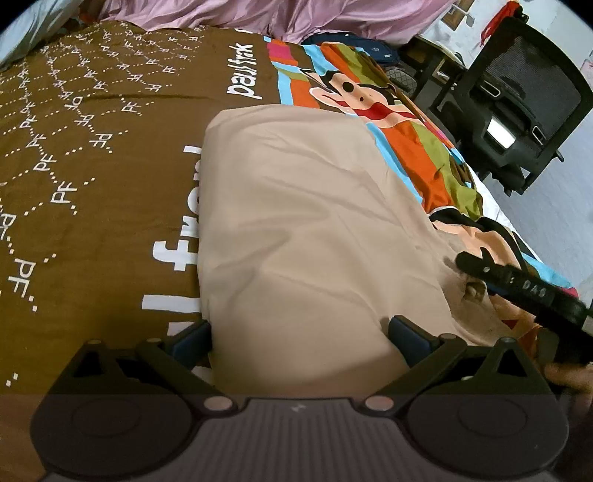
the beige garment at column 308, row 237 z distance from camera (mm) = 157
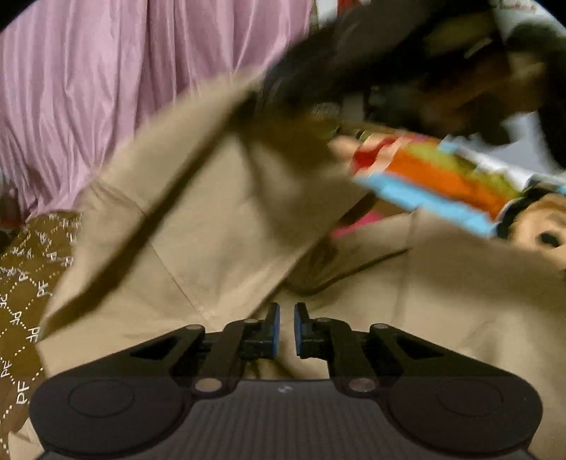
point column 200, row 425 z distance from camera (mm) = 44
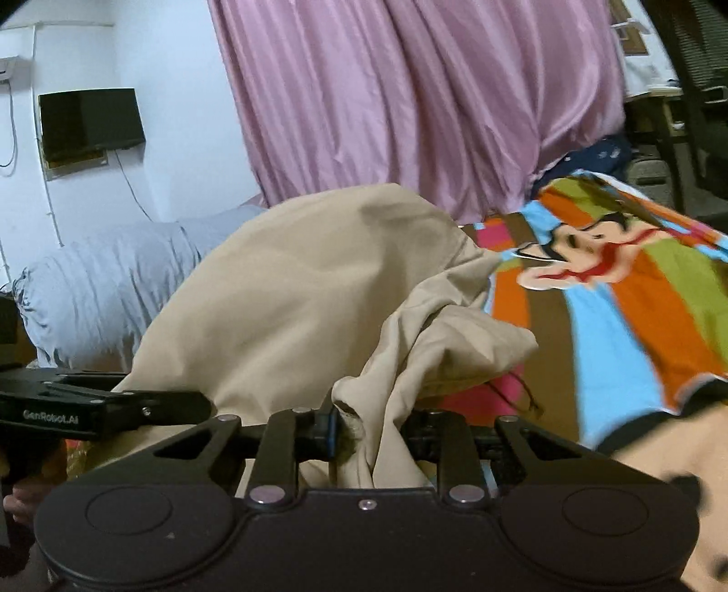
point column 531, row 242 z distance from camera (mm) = 732
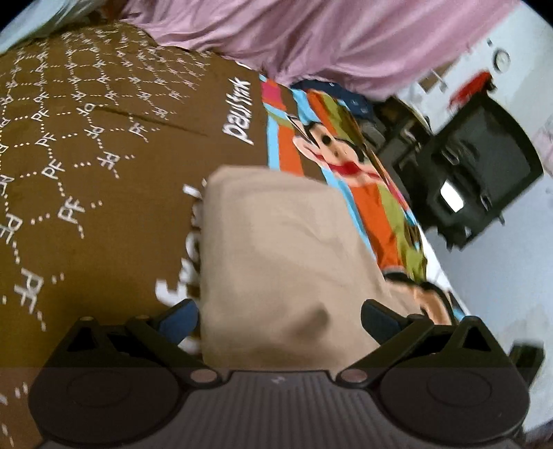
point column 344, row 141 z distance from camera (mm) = 836
